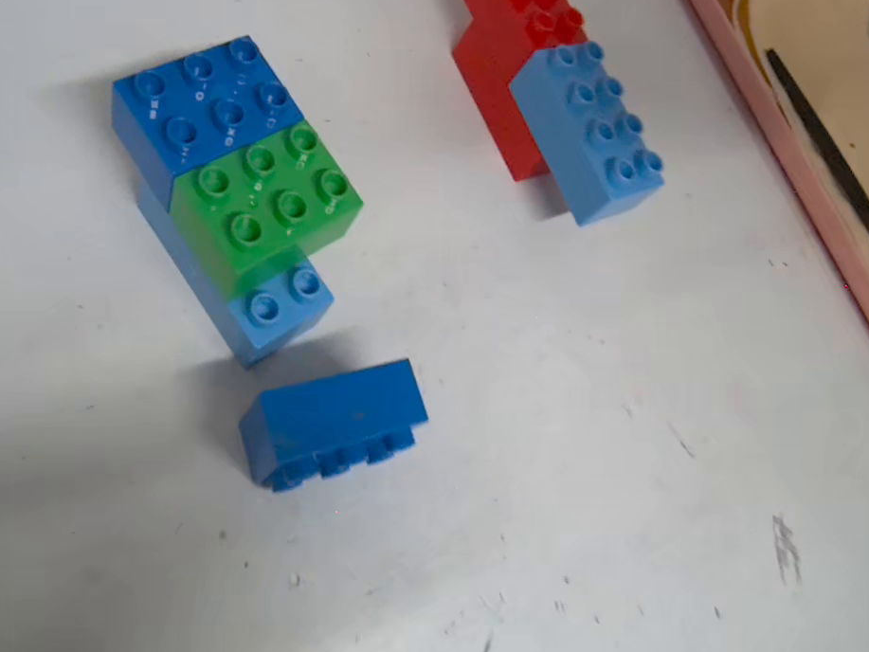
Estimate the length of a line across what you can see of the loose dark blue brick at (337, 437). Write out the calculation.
Actual size ≈ 2.6 cm
Opposite edges: (319, 379), (347, 470)
Size in the image = sqrt((347 - 319)^2 + (470 - 379)^2) = 95 px
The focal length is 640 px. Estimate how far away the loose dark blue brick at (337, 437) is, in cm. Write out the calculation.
Distance = focal length * actual size / size in the image = 640 * 2.6 / 95 = 17.5 cm
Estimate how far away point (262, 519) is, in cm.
19.4
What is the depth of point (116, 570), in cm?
17.6
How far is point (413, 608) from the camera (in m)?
0.201
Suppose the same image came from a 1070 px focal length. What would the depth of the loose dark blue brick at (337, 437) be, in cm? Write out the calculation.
Distance = focal length * actual size / size in the image = 1070 * 2.6 / 95 = 29.3 cm
